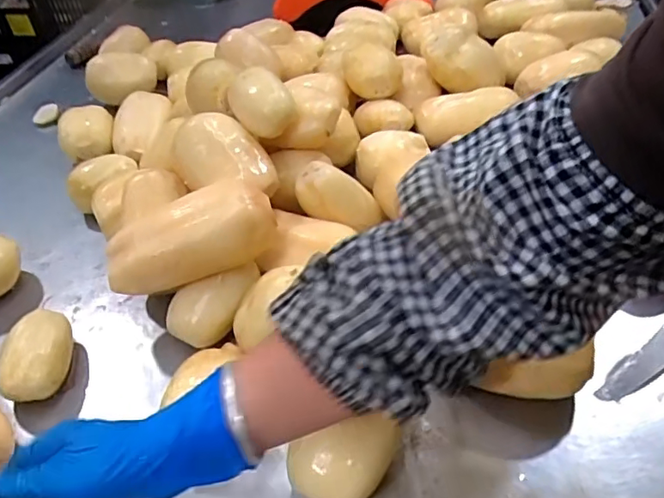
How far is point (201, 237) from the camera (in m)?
0.465
